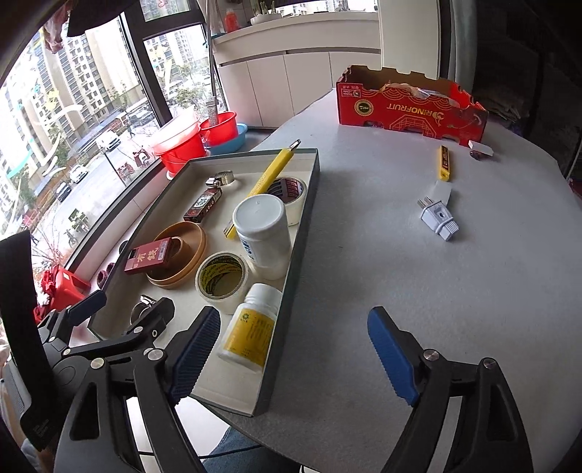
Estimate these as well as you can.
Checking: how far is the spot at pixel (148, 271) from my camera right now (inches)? 8.1 inches
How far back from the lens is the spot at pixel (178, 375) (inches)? 2.5 inches
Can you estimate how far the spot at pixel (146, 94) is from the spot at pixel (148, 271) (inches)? 60.6 inches
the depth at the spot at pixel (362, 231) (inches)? 8.8 inches
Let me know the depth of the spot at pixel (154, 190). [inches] 50.8 inches
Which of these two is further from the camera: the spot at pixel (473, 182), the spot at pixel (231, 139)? the spot at pixel (231, 139)
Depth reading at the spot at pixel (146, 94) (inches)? 38.5 inches
